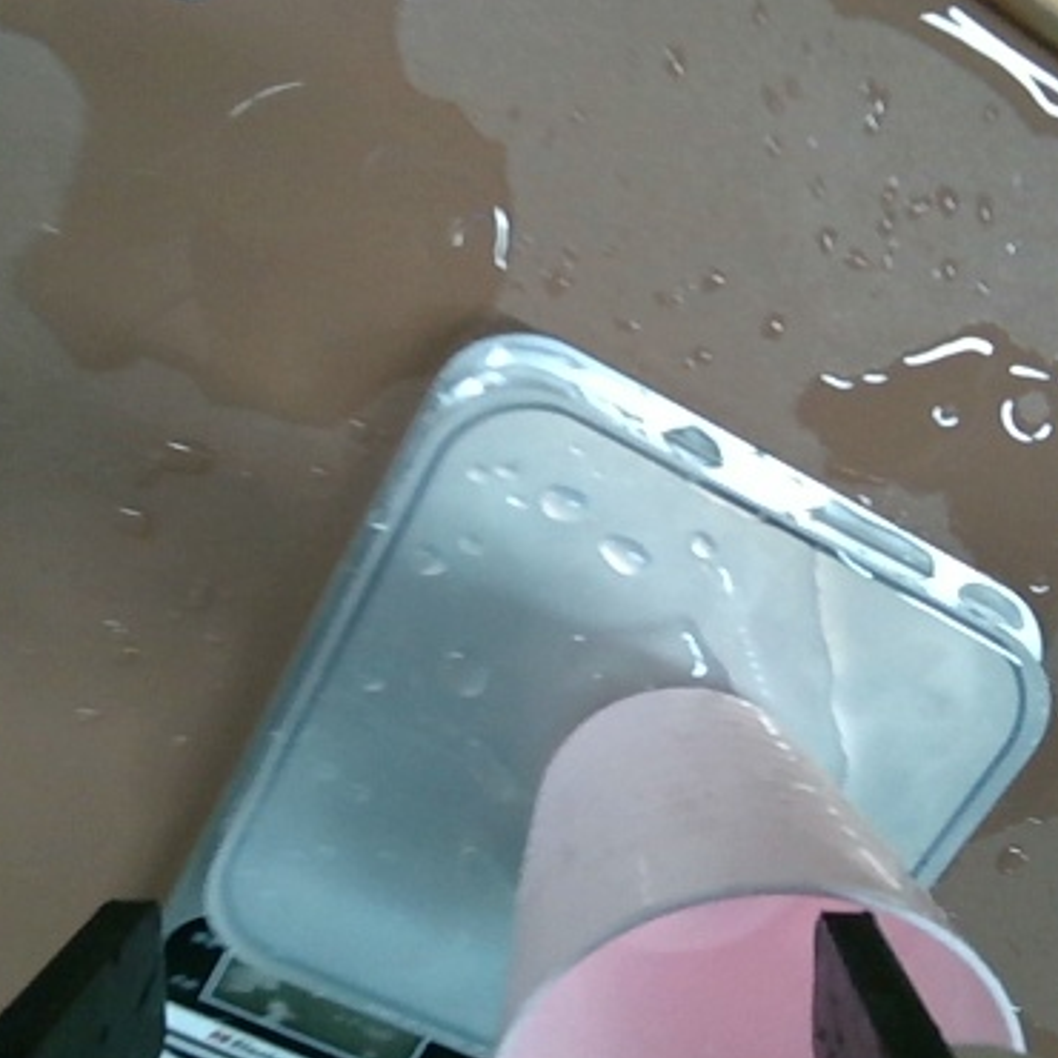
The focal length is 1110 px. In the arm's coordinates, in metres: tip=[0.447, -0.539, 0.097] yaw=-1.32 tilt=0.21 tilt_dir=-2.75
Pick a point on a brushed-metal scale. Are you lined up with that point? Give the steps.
Brushed-metal scale: pixel (493, 710)
Spot straight below the gripper: (491, 971)
Gap right in the image ≈ -0.001 m
Gap up in the image ≈ 0.012 m
Image right, in the arm's axes = (cos(yaw), sin(yaw)) = (cos(-1.32), sin(-1.32)) = (0.248, -0.969)
Image up, in the arm's axes = (-sin(yaw), cos(yaw)) = (0.969, 0.248)
Move = gap right · image right + gap up · image up = -0.001 · (0.248, -0.969) + 0.012 · (0.969, 0.248) = (0.011, 0.004) m
Goal = tip + move = (0.447, -0.539) + (0.011, 0.004) = (0.458, -0.535) m
Distance to move = √(0.011² + 0.004²) = 0.012 m
Lined up (within 0.02 m)? 0.012 < 0.02, so yes
